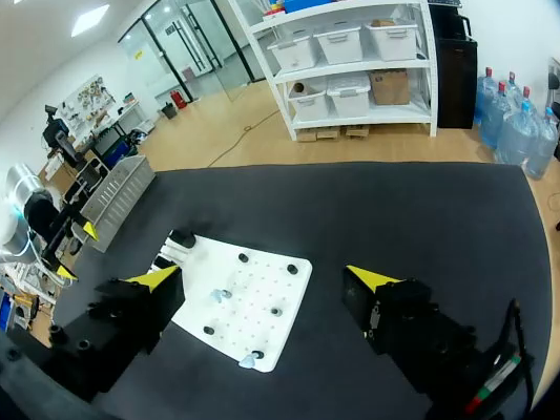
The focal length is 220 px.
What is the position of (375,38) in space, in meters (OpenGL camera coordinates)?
(0.550, 0.938, -0.874)

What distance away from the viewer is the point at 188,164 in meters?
2.222

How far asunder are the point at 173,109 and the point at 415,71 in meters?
4.073

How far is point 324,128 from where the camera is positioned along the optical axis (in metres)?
1.677

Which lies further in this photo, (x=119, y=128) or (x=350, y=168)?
(x=119, y=128)

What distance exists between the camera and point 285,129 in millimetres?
1972

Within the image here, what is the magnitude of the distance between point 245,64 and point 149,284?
379.8 centimetres

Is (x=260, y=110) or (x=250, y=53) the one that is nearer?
(x=260, y=110)

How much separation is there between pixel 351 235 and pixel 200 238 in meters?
0.258

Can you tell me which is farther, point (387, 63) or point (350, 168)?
point (387, 63)

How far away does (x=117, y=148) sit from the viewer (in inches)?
113.67

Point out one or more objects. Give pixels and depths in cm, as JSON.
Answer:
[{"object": "board", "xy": [264, 294], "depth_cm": 28.0}]

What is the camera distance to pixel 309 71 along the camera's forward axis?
1236 mm

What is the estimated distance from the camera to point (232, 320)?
26.9cm

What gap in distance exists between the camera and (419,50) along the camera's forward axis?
37.58 inches

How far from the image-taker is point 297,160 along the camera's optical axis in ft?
5.395

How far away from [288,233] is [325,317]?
0.139 metres

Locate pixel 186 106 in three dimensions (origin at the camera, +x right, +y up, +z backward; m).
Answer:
(-1.855, 2.037, -3.793)
